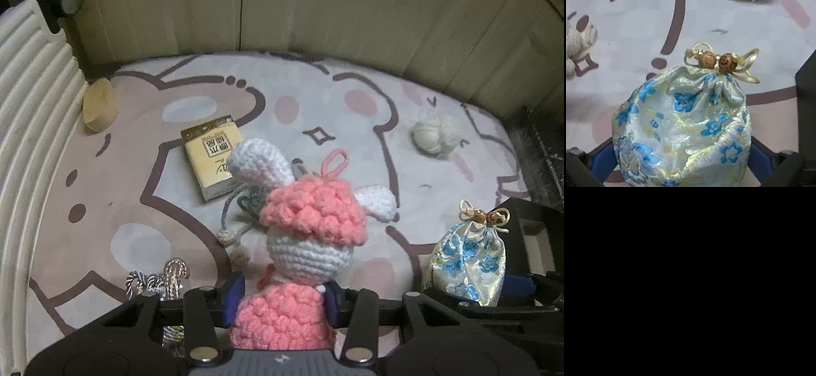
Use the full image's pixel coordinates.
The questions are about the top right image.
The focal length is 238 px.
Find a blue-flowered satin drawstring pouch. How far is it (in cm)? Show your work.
Position in the image: (682, 135)
Edge pixels: (615, 116), (751, 131)
Apparent size = sqrt((751 - 615)^2 + (131 - 116)^2) = 137 px
True size ≈ 7.3 cm
Distance from the camera = focal length * true size / apparent size = 238 * 7.3 / 137 = 12.7 cm
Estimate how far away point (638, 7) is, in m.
0.259
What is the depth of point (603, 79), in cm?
22.7
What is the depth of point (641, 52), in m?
0.236
